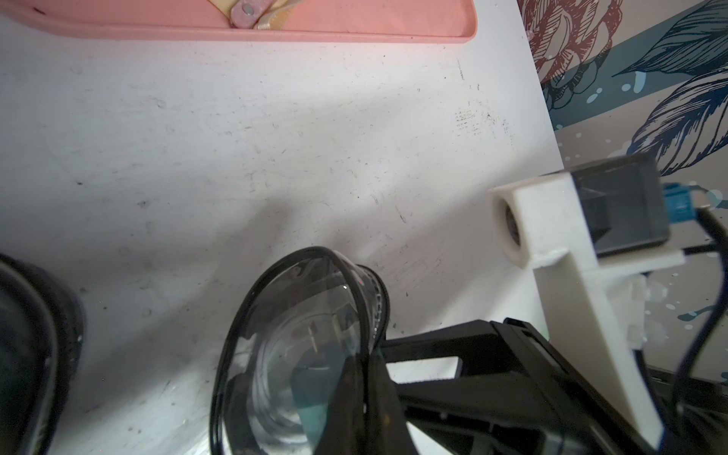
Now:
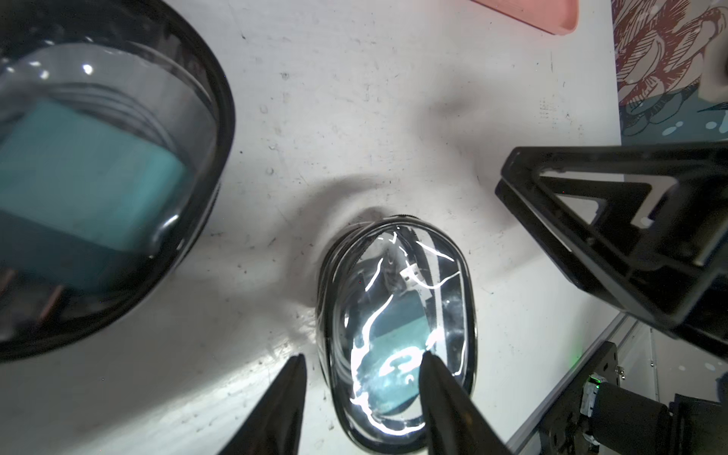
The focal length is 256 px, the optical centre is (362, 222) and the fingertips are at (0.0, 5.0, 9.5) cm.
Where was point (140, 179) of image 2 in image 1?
out of view
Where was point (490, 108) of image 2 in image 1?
[401, 141]
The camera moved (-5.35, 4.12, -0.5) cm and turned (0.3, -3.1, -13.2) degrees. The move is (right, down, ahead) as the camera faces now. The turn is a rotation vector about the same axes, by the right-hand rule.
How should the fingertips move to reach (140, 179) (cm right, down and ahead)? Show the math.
Match in image 1: out of view, so can't triangulate
Depth ≈ 7.8 cm
Right of the camera = (x - centre x) × depth / focal length = (140 - 362) × 7.8 / 256 = -6.8 cm
Down from the camera = (y - centre y) × depth / focal length = (179 - 222) × 7.8 / 256 = -1.3 cm
Offset = (right, down, depth) - fingertips = (-6.8, -1.3, 7.8) - (0.0, 5.0, 9.5) = (-6.8, -6.3, -1.7) cm
Would closing now pinch that exact spot? no
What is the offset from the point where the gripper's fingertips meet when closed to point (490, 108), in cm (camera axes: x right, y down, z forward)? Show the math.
Match in image 1: (401, 141)
Lens distortion: small
Corrected for the turn = (401, 141) rotated by (-0.3, 3.1, 13.2) degrees = (433, 154)
Parallax in x = 433 - 490 = -57 px
Pixels from centre = 433 - 362 = 71 px
Depth = (focal length × move right - pixels from centre × move ahead) / parallax = (256 × (-5.35) - 71 × (-0.5)) / (-57) = (-1369.6 - (-35.5)) / (-57) = -1334.1 / (-57) = 23.4 cm
Right of the camera ≈ 11.8 cm
Down from the camera ≈ -9.7 cm
Offset = (right, down, depth) - fingertips = (11.8, -9.7, 23.4) - (0.0, 5.0, 9.5) = (11.8, -14.7, 13.9) cm
Would closing now pinch that exact spot? no
